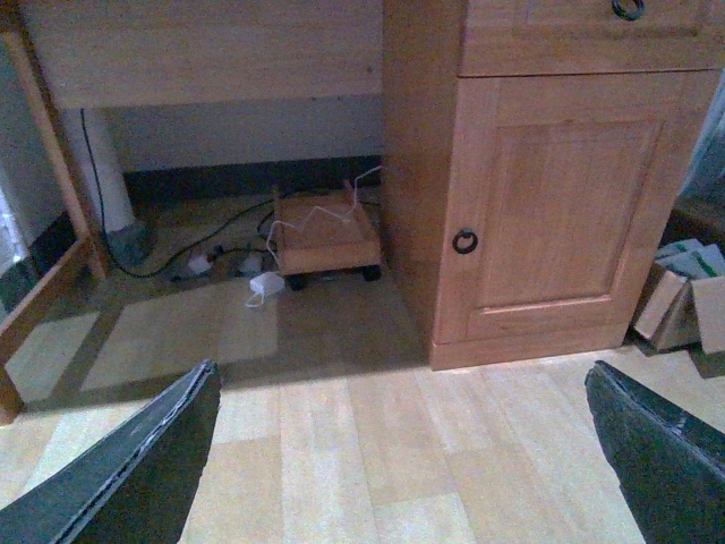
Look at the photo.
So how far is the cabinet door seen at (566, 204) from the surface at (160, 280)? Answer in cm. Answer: It's about 100.7 cm.
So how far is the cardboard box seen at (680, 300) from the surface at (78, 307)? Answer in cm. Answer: It's about 132.9 cm.
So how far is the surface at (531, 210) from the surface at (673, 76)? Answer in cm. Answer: It's about 26.8 cm.
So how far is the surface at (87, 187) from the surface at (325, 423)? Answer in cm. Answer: It's about 87.5 cm.
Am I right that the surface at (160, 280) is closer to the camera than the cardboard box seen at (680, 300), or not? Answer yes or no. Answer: no
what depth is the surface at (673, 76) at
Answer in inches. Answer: The camera is 25.6 in from the surface at (673, 76).
